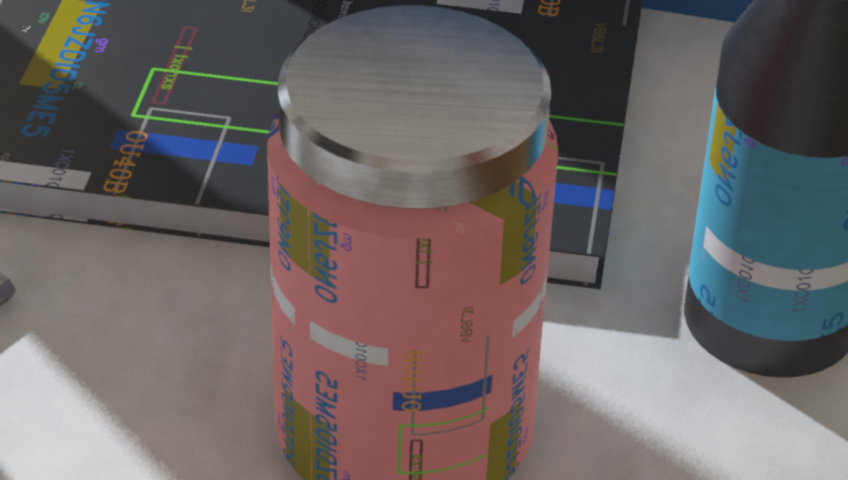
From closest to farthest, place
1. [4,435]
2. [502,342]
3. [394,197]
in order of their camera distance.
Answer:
[394,197], [502,342], [4,435]

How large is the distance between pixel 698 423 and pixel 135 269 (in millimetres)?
177

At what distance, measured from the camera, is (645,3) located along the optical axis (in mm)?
756

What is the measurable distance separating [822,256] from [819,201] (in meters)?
0.021

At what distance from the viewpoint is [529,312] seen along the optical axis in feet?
1.768

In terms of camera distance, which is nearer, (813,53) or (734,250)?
(813,53)

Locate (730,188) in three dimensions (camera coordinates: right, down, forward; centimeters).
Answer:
(8.5, -1.4, 58.4)

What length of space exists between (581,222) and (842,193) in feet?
0.323

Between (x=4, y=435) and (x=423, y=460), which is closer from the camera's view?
(x=423, y=460)

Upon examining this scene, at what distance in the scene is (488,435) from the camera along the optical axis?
55.4cm

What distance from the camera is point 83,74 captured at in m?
0.695

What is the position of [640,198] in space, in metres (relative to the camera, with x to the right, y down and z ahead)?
(0.069, -0.013, 0.676)

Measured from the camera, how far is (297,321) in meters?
0.536

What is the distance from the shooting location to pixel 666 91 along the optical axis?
2.362 feet

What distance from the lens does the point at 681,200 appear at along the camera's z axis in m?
0.676

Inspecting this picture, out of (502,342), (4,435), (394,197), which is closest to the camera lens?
(394,197)

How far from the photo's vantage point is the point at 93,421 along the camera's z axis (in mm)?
595

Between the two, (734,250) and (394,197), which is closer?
(394,197)

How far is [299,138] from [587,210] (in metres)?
0.169

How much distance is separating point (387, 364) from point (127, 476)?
0.095 metres

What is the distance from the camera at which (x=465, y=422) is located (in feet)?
1.790

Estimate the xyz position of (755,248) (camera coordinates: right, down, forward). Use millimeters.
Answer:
(92, 2, 588)

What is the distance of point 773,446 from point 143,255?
0.655 ft
